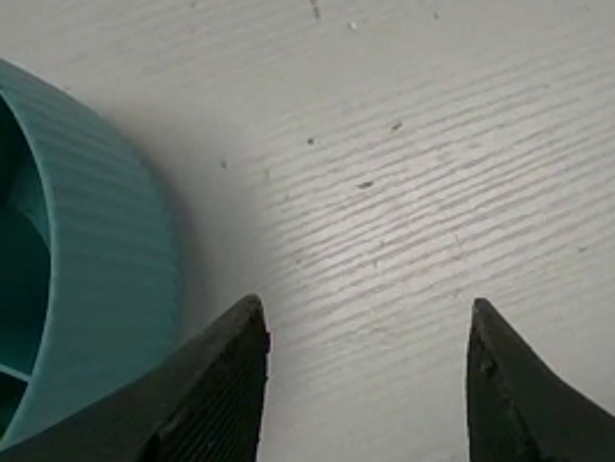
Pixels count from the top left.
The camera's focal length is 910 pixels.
Which has more distance from the camera: pixel (373, 398) or pixel (40, 361)?
pixel (373, 398)
Which has more distance from the camera: pixel (368, 160) or pixel (239, 347)?
pixel (368, 160)
What's the z-distance of pixel (396, 315) from the camera? [cm] Digits only.
29.5
What depth would a depth sensor at the camera report for pixel (5, 303)? [cm] Digits only.
27.3
How far away does pixel (273, 174) sit from the point where this was shot? [cm] Digits only.
31.3
